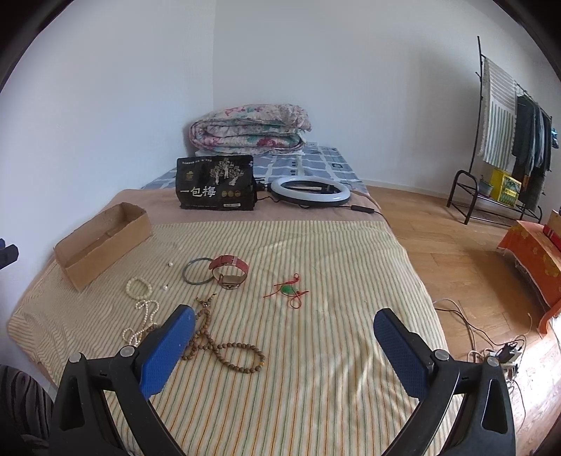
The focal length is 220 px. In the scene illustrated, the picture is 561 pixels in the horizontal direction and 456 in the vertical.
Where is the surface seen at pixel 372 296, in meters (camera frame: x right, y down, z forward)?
(0.153, 0.088, 0.335)

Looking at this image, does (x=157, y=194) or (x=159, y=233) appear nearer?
(x=159, y=233)

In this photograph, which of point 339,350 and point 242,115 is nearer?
point 339,350

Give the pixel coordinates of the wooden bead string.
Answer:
(227,345)

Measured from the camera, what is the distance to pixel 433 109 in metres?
1.260

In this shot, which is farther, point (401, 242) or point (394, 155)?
point (394, 155)

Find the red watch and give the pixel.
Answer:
(231, 269)

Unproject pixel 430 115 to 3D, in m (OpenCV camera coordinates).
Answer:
(1.295, -1.117, 1.302)

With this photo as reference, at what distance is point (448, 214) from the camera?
55.09 inches

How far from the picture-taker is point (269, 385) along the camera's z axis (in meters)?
0.217

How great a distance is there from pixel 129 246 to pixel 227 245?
0.246 metres

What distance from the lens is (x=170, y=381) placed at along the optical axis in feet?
0.678

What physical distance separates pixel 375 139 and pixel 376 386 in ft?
5.954

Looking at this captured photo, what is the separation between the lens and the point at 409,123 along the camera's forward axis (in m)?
1.390

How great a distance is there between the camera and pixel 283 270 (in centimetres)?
38.3

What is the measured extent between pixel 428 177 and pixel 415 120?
0.567m

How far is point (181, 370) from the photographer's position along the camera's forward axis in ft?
0.728

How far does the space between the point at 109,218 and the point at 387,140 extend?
191.8 cm

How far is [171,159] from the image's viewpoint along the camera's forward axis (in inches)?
42.45
